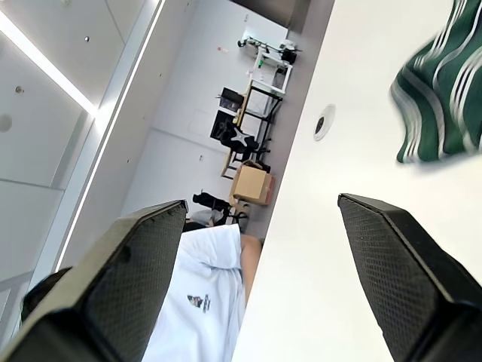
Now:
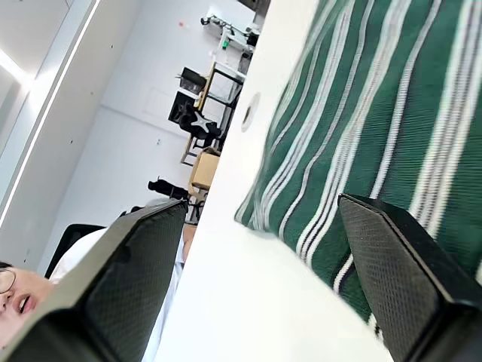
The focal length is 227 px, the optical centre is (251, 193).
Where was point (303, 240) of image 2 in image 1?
hidden
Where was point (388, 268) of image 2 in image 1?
on the gripper
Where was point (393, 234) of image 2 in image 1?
on the gripper
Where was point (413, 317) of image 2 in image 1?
on the gripper
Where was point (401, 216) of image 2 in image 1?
on the gripper
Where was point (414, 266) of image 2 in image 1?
on the gripper
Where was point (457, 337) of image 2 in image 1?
on the gripper
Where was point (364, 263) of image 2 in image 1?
on the gripper
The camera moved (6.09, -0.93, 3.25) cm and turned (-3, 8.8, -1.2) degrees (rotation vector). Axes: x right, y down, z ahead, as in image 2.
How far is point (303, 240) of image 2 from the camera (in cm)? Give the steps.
Same point in image 1: hidden, so can't triangulate
Estimated depth: about 14.9 cm
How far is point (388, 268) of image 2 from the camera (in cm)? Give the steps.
Same point in image 1: it moves with the camera, so can't triangulate
Estimated depth: about 6.6 cm
